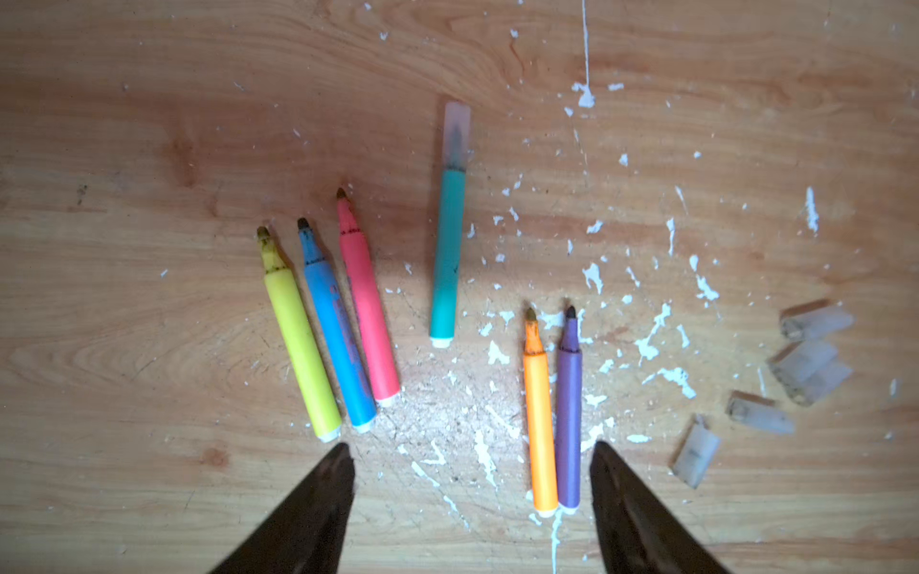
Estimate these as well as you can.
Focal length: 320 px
For a loop over y counting up from 0 in top-left-origin pixel coordinates, which is reached first, the teal-green pen seen at column 457, row 112 or the orange pen seen at column 534, row 355?
the teal-green pen
In an unmirrored copy of the camera image, which side of the orange pen seen at column 534, row 355 would the yellow pen seen at column 279, row 276 appear on: left or right?
left
To get the yellow pen seen at column 279, row 276 sliding toward the teal-green pen seen at column 457, row 112, which side of it do I hit, right or left, camera view?
left
